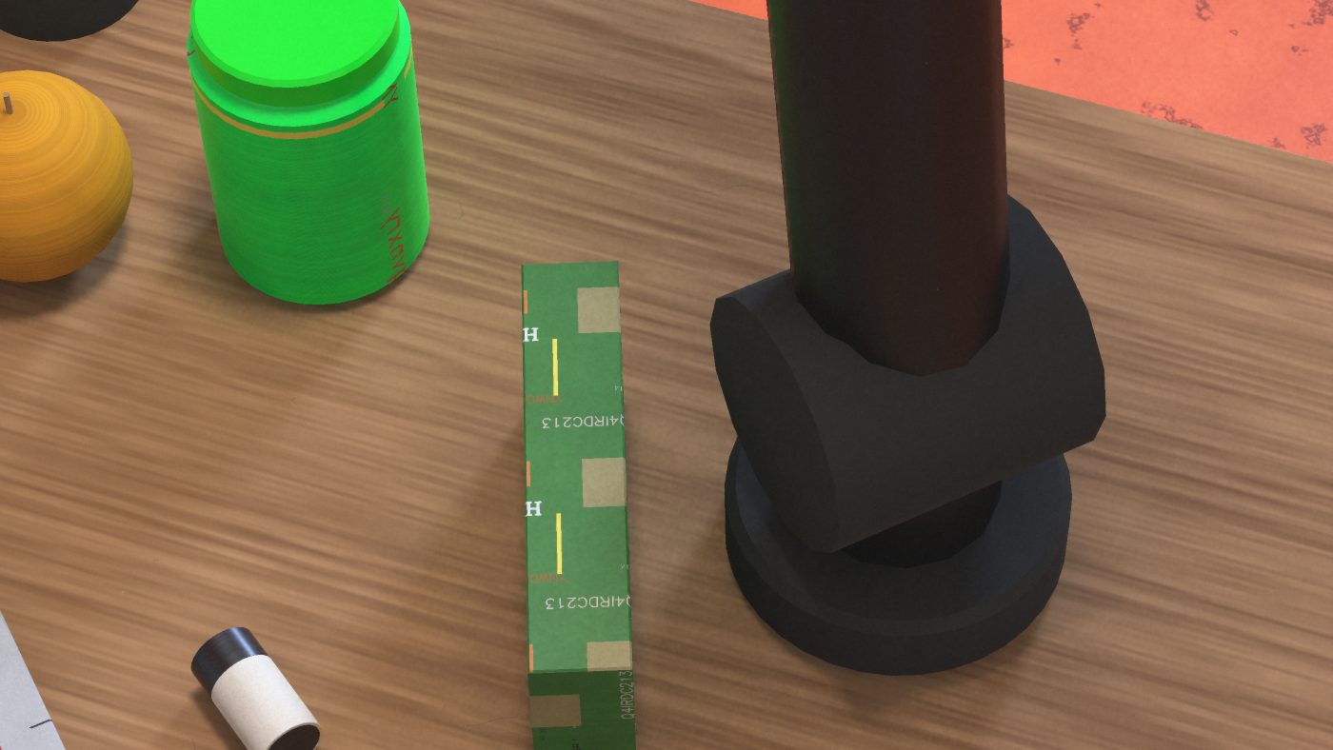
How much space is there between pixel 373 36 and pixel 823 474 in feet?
0.822

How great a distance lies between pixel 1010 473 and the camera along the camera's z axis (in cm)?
127.8

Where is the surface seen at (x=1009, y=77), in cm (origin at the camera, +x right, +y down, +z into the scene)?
(22.6, -19.6, 238.2)

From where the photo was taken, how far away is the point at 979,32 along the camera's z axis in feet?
3.758

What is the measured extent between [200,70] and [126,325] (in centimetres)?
12.8

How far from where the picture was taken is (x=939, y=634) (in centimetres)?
130.6

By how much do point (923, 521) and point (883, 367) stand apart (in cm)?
8.6

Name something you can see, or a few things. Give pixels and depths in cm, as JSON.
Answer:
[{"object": "box", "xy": [576, 509], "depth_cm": 126.8}]

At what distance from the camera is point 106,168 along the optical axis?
140.6 centimetres

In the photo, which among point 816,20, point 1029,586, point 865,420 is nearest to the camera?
point 816,20

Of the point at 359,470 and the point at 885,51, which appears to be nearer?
the point at 885,51

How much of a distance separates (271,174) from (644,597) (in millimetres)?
213

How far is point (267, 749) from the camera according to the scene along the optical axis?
4.236ft

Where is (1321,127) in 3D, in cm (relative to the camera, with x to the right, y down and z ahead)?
(42.6, -16.1, 235.3)

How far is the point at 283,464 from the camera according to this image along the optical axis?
1391 mm

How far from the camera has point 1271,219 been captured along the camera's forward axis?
1456 millimetres

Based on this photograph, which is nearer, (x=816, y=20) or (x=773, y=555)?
(x=816, y=20)

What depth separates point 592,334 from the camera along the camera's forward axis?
51.72 inches
